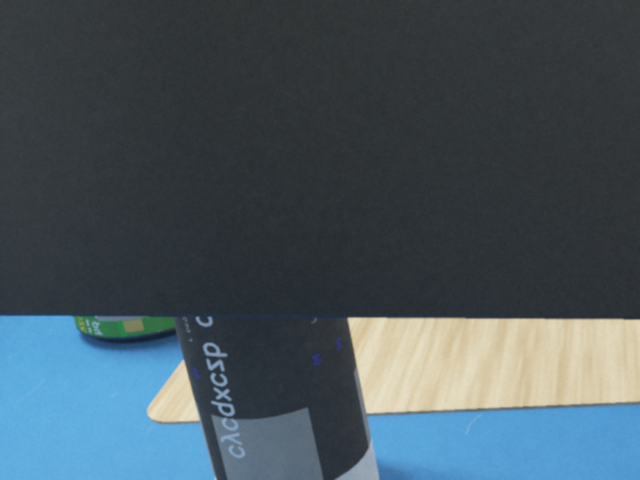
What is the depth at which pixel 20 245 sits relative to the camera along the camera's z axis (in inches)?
8.28

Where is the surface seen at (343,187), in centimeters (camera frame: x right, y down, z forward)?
(0.4, -0.9, 17.7)

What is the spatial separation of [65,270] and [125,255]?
1.5 centimetres

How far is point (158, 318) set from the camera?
1.425 feet

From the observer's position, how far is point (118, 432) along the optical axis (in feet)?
1.23

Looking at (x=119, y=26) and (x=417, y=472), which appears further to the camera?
(x=417, y=472)

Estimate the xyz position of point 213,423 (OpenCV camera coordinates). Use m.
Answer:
(-0.029, 0.049, 0.291)

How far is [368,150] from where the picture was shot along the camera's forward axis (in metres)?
0.17

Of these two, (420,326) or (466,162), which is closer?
(466,162)

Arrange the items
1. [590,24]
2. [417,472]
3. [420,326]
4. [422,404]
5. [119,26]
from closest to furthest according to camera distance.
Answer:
[590,24] < [119,26] < [417,472] < [422,404] < [420,326]

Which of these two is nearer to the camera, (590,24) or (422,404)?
(590,24)

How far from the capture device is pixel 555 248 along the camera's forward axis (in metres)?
0.17

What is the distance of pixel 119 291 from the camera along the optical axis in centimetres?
20.5

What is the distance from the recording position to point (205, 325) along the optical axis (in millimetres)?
277

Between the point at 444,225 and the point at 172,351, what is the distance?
27.4cm

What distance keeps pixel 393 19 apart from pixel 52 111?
68 mm

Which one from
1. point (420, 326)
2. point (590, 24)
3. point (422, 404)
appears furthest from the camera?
point (420, 326)

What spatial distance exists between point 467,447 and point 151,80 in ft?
0.59

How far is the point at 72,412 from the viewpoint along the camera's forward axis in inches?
15.60

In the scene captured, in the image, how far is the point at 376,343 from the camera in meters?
0.40

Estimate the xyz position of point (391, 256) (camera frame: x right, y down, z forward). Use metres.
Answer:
(0.012, 0.003, 0.178)

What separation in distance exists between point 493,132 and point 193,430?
9.03 inches

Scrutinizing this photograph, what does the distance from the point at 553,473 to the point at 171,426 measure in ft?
0.45
